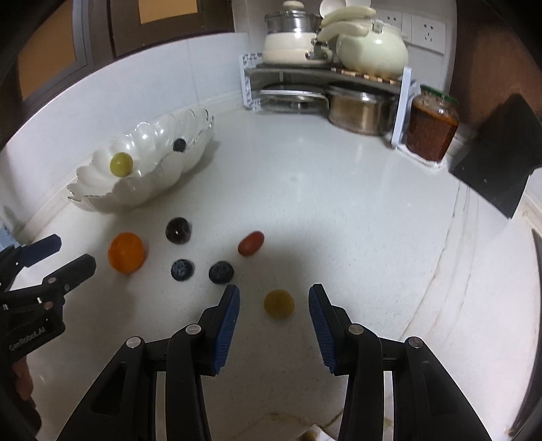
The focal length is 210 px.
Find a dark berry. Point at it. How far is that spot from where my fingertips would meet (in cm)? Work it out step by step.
Where the fingertips would meet: at (275, 291), depth ≈ 12.9 cm
Dark berry: at (221, 273), depth ≈ 17.2 cm
Ahead = object depth - fingertip depth = 17.2 - 12.9 = 4.3 cm
Right of the fingertips ≈ -4.6 cm
Down from the fingertips ≈ -0.2 cm
Total distance = √(ahead² + right² + down²) = √(4.3² + (-4.6)² + (-0.2)²) = 6.3 cm
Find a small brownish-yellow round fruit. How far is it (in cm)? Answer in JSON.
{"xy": [121, 164], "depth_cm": 29.1}
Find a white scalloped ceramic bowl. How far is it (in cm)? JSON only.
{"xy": [159, 166], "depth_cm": 20.6}
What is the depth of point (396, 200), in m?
0.241
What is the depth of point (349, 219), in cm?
22.2
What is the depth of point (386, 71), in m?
0.267
